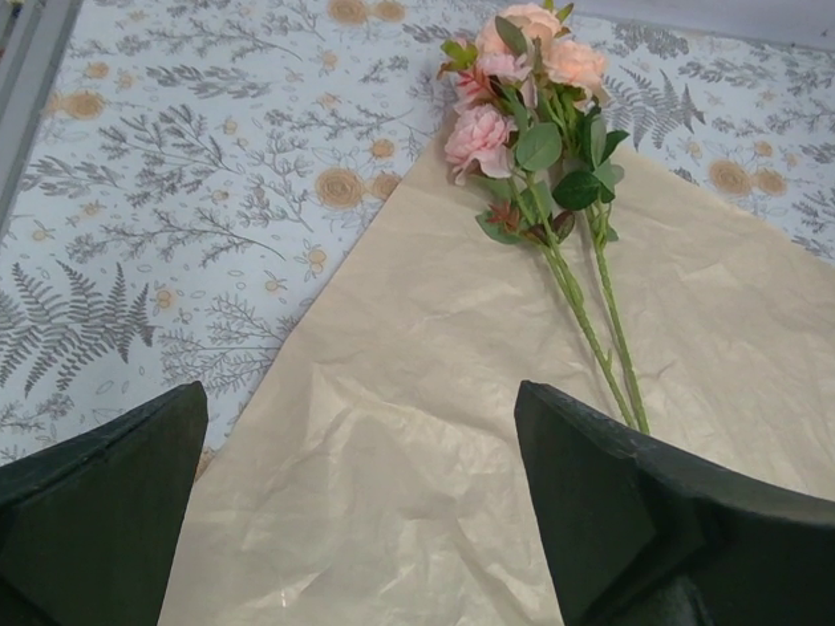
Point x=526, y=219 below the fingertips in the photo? no
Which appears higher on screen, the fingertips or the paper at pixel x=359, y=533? the fingertips
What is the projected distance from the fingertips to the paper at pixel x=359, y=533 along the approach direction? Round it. 2 in
